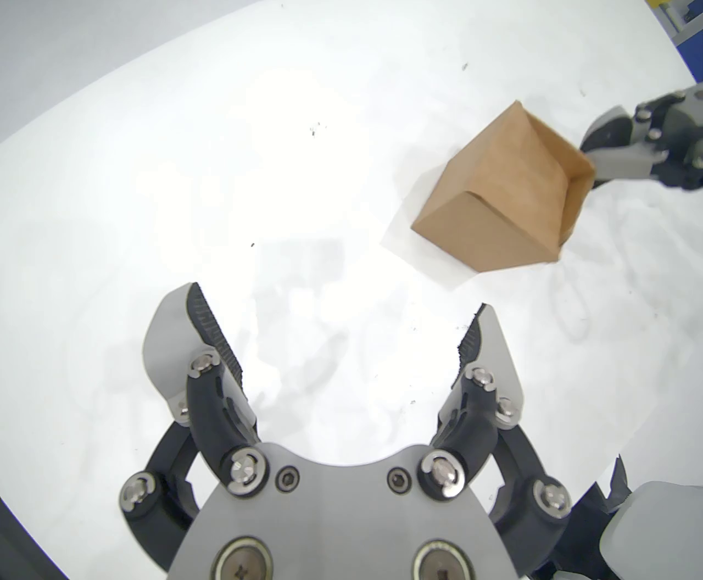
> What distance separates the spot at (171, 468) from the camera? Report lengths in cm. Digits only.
7.4
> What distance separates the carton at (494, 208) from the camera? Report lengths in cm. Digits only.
16.0
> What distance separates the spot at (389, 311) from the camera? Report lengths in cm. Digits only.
22.8
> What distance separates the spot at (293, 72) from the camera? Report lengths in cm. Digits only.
22.3
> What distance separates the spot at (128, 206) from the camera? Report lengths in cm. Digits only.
19.7
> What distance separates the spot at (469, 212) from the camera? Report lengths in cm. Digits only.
17.6
